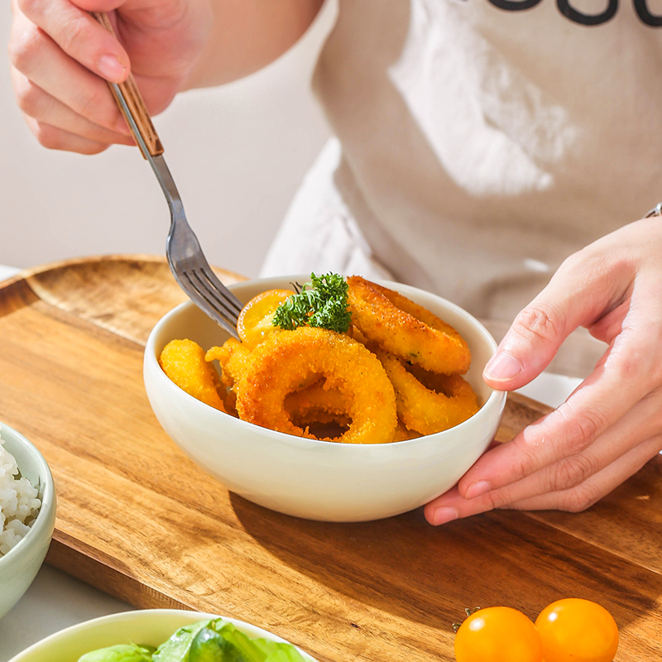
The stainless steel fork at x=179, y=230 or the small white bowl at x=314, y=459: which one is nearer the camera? the small white bowl
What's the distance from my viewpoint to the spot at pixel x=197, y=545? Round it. 39 cm
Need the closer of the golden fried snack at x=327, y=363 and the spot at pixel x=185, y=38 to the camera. the golden fried snack at x=327, y=363
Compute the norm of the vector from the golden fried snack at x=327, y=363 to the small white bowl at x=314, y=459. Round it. 4 cm
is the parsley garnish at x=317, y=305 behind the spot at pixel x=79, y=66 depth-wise no
